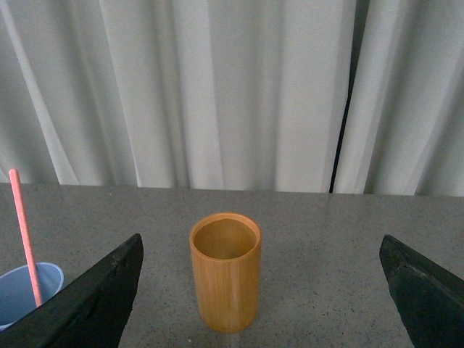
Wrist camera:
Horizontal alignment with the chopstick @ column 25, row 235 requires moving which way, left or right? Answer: From what I can see, left.
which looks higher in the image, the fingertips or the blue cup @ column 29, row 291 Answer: In the image, the fingertips appear higher than the blue cup @ column 29, row 291.
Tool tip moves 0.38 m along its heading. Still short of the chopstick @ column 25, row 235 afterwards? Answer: No.
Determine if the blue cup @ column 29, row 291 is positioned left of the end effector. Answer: Yes.
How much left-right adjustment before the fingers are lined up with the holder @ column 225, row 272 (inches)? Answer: 0.6 in left.
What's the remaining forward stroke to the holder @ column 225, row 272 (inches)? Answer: I'd say 5.3 in.
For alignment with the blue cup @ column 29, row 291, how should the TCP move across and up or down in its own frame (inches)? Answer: Move the gripper 9.5 in left and 8.2 in down.
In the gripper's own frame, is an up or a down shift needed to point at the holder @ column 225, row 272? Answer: For pointing at the holder @ column 225, row 272, the required vertical shift in the gripper's own frame is down.
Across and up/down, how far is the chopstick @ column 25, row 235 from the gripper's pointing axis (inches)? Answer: Shift 9.3 in left and 5.6 in down.
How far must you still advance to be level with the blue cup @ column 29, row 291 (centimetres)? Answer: Something like 14.2 cm.
